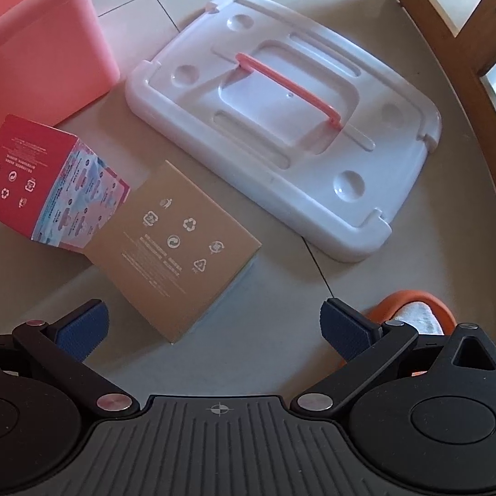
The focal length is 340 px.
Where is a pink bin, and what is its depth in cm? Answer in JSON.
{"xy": [17, 43], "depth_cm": 19.1}
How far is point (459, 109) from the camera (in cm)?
28.9
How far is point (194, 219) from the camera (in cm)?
17.6
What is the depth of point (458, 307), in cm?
25.1
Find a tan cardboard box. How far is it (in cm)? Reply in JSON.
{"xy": [169, 247], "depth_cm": 17.4}
